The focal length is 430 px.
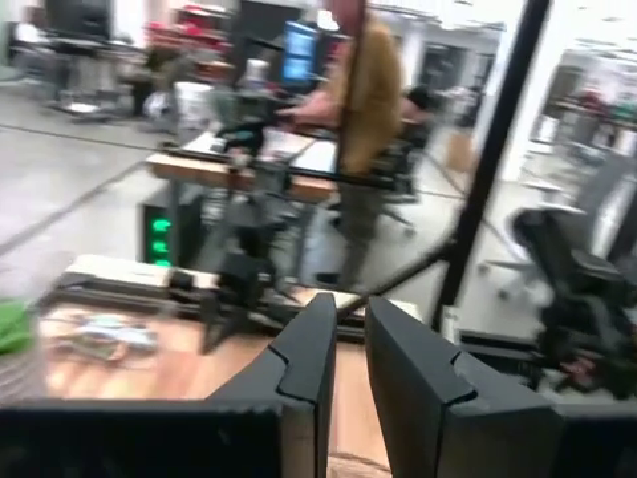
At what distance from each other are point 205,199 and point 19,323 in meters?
1.877

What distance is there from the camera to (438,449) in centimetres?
6.1

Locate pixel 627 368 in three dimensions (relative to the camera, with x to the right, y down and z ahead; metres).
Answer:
(0.467, 0.196, 0.642)

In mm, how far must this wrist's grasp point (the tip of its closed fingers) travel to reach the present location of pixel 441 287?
718

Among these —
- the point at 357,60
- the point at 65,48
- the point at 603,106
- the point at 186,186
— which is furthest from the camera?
the point at 65,48

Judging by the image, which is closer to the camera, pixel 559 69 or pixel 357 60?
pixel 357 60

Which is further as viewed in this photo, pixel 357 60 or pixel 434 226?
pixel 434 226

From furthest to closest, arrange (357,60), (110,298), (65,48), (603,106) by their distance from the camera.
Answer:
(65,48)
(603,106)
(357,60)
(110,298)

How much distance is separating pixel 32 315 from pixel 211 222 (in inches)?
79.71

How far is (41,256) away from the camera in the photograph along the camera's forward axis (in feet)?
8.742

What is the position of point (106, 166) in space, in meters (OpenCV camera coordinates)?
(-2.144, -0.733, 4.341)

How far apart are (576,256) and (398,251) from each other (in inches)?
105.88

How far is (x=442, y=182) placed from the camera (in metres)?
5.213

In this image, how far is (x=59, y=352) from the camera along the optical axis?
69.7 cm

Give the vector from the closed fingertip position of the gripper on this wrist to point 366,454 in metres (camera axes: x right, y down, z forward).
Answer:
(0.059, 0.288, 0.500)

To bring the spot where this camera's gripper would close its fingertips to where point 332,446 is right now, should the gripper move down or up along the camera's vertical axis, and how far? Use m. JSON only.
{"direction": "down", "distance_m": 0.280}

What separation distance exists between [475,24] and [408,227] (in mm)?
2743

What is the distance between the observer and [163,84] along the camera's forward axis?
17.786ft

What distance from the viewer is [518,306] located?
9.679ft

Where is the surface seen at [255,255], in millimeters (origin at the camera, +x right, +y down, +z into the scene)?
(-97, 26, 664)

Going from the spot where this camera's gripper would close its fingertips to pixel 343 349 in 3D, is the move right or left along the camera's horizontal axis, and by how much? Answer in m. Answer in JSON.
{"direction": "right", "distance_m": 0.037}

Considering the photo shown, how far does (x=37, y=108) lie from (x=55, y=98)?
1.097 feet

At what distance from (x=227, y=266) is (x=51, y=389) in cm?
31.7

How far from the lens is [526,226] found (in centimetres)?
95.7

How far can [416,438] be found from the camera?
0.070 meters

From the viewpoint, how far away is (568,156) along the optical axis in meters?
4.859

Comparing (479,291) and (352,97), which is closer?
(352,97)
